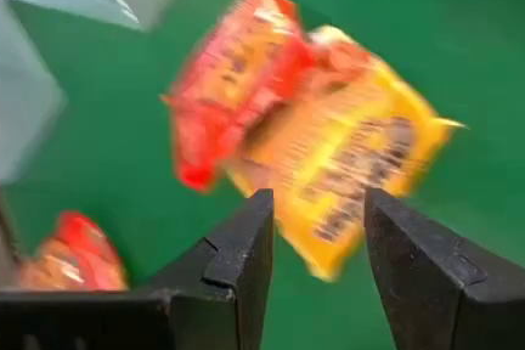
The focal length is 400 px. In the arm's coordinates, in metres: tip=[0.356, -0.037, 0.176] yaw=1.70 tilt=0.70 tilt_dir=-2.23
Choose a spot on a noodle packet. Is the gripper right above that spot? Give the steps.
Noodle packet: pixel (354, 139)
Going straight down, the gripper lands at: (443, 197)
Error right in the picture ≈ -0.043 m
Error up in the picture ≈ 0.037 m
Picture right, in the arm's axes = (cos(yaw), sin(yaw)) = (cos(1.70), sin(1.70)) = (-0.129, 0.992)
Picture up, in the arm's axes = (-sin(yaw), cos(yaw)) = (-0.992, -0.129)
Move = error right * picture right + error up * picture up = -0.043 * (-0.129, 0.992) + 0.037 * (-0.992, -0.129) = (-0.031, -0.047) m
New position = tip + move = (0.356, -0.037) + (-0.031, -0.047) = (0.325, -0.084) m
Length of the move = sqrt((-0.031)^2 + (-0.047)^2) = 0.056 m
Lined up (within 0.02 m)? 0.056 >= 0.02, so no
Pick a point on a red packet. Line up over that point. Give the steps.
Red packet: pixel (250, 61)
Going straight down, the gripper lands at: (443, 197)
Error right in the picture ≈ -0.105 m
Error up in the picture ≈ 0.089 m
Picture right, in the arm's axes = (cos(yaw), sin(yaw)) = (cos(1.70), sin(1.70)) = (-0.129, 0.992)
Picture up, in the arm's axes = (-sin(yaw), cos(yaw)) = (-0.992, -0.129)
Move = error right * picture right + error up * picture up = -0.105 * (-0.129, 0.992) + 0.089 * (-0.992, -0.129) = (-0.075, -0.116) m
New position = tip + move = (0.356, -0.037) + (-0.075, -0.116) = (0.281, -0.153) m
Length of the move = sqrt((-0.075)^2 + (-0.116)^2) = 0.138 m
Already lined up (within 0.02 m)? 0.138 >= 0.02, so no
